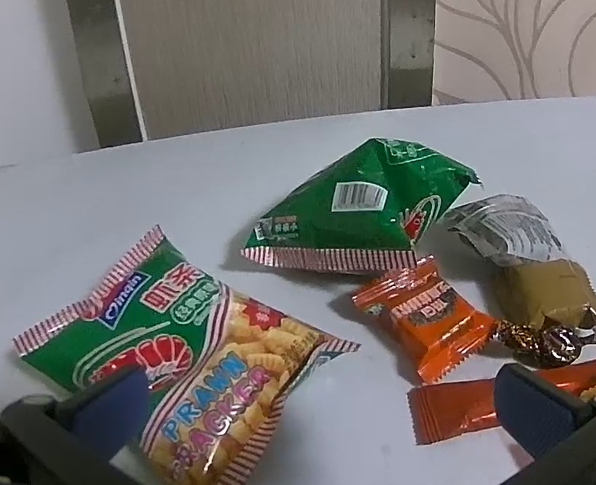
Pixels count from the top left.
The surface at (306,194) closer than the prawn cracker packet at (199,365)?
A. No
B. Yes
A
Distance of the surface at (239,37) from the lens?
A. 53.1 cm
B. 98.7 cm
A
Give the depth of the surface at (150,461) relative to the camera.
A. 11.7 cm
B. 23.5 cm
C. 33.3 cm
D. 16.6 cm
B
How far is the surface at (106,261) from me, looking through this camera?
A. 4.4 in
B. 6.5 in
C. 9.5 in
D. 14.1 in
D
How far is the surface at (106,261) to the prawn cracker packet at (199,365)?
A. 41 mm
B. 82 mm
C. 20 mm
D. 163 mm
D
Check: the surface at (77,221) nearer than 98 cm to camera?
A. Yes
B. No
A
